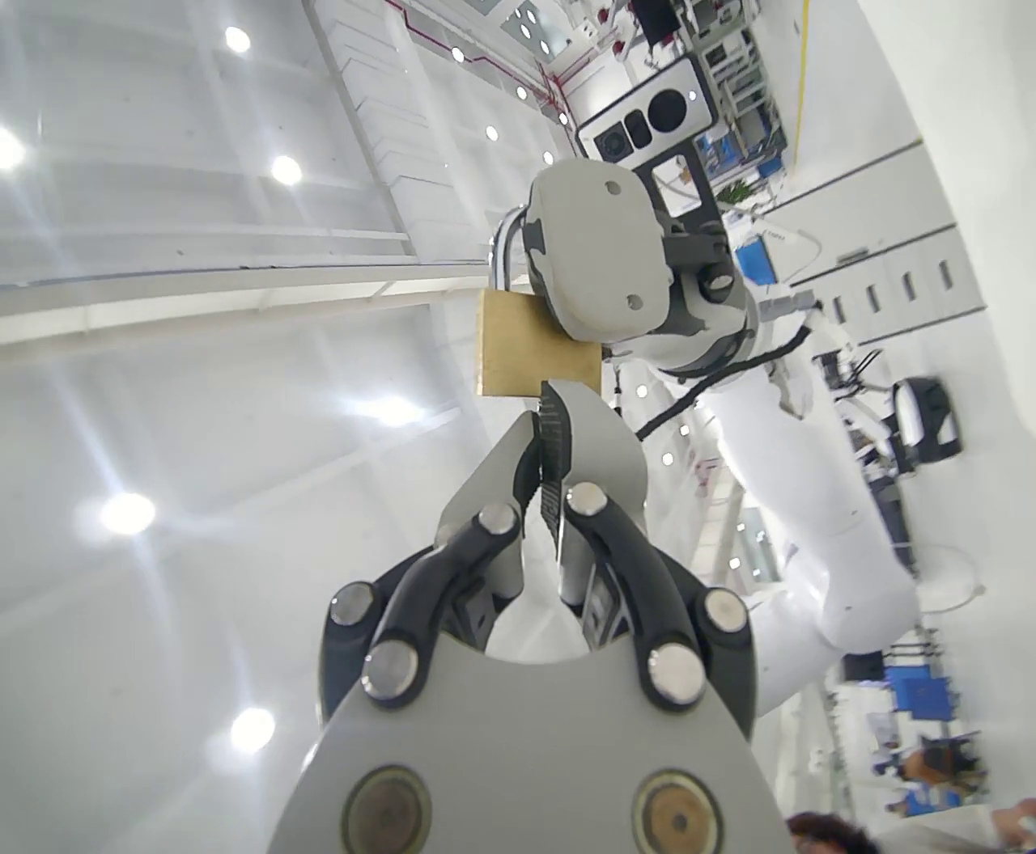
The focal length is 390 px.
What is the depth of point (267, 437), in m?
2.684
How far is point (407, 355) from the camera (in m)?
3.557
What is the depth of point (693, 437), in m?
6.241
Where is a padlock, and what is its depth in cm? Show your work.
Position in the image: (518, 348)
Endpoints: (477, 342), (599, 345)
Size in the image = √((599 − 477)² + (345 − 342)²) = 122 px
True size ≈ 4.0 cm
Distance = focal length × true size ÷ size in the image = 390 × 4.0 ÷ 122 = 12.8 cm
